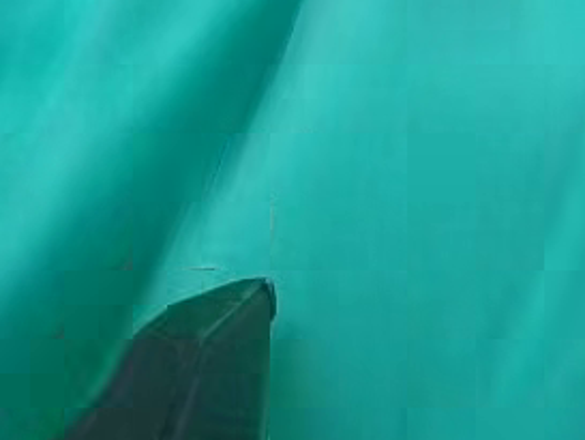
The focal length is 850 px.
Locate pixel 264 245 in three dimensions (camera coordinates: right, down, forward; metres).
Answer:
(-0.004, 0.003, 0.116)

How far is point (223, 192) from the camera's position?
0.406 feet

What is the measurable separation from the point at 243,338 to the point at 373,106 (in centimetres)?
5.4

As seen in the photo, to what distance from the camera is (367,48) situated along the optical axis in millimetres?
134

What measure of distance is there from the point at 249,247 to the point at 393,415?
1.17 inches

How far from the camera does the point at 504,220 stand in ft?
0.389

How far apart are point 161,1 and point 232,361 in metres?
0.082

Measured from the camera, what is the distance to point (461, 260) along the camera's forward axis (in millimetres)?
116

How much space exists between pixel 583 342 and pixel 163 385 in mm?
63

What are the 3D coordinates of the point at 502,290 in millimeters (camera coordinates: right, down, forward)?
(29, 10, 114)

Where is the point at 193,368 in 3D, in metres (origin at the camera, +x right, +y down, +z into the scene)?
(-0.008, 0.013, 0.074)

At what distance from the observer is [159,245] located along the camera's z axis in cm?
12.1

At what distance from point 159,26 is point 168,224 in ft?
0.120

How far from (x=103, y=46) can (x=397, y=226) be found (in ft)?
0.190

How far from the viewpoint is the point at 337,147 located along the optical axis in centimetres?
12.3

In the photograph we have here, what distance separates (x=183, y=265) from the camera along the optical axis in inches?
4.66

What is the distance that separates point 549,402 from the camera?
10.7 cm

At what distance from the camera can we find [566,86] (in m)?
0.133
